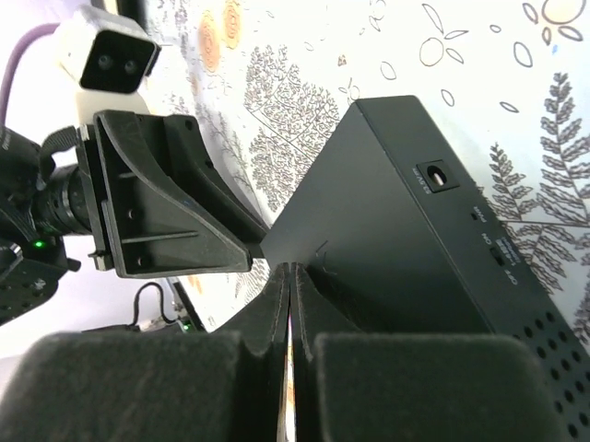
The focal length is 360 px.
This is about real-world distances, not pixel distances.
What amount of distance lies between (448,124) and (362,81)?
40mm

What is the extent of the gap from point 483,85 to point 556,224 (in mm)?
40

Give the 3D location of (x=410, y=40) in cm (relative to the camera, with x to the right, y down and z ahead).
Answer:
(3.5, -5.7, 11.0)

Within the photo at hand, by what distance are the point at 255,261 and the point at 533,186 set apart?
19.5 cm

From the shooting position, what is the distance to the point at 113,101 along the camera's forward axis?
233mm

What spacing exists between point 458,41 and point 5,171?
265 mm

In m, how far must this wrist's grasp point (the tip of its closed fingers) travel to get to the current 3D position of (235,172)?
0.13

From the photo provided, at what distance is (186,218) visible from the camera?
207 mm

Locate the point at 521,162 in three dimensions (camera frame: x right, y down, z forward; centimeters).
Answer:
(5.7, -1.6, 9.1)

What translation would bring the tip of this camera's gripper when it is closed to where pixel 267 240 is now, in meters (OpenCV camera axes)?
(-0.012, -0.012, 0.021)

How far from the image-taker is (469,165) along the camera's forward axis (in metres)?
0.10

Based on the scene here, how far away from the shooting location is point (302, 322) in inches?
3.36

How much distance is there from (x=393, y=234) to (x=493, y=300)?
2.9cm

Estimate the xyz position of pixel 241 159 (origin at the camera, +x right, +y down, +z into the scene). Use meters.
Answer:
(-0.036, -0.043, 0.240)

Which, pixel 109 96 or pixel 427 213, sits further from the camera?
pixel 109 96

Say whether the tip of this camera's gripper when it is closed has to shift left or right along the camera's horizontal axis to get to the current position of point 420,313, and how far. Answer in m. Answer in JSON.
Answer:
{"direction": "right", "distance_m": 0.035}

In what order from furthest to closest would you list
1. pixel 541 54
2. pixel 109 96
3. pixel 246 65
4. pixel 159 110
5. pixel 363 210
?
pixel 159 110 → pixel 109 96 → pixel 246 65 → pixel 363 210 → pixel 541 54

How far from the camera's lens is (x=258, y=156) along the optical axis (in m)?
0.22

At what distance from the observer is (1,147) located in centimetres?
22.5

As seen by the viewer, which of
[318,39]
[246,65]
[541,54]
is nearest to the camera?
[541,54]

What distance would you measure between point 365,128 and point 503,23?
0.134ft

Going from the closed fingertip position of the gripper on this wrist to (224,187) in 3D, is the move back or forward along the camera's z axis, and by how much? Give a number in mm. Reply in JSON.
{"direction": "forward", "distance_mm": 89}

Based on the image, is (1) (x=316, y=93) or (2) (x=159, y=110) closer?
(1) (x=316, y=93)

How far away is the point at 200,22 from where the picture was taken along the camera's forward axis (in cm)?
24.8

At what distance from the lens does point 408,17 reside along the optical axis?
0.11m

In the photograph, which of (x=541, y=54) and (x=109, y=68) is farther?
(x=109, y=68)

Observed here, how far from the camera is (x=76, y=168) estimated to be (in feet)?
0.80
